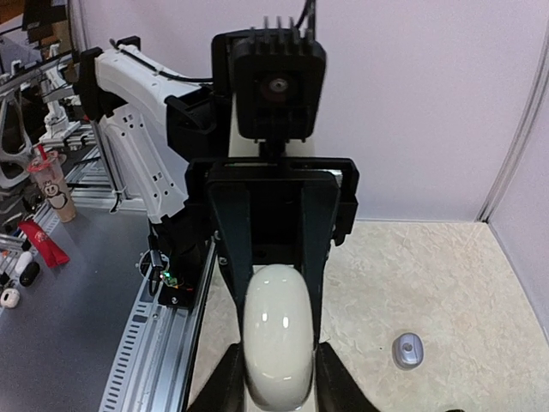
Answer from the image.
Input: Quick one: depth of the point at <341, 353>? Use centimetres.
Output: 42.7 cm
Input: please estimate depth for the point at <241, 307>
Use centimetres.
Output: 11.5 cm
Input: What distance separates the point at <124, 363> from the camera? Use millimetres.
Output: 391 mm
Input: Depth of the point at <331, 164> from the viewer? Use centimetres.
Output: 17.0 cm
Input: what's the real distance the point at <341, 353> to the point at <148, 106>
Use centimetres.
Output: 45.1 cm
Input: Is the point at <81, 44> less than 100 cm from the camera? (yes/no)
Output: yes
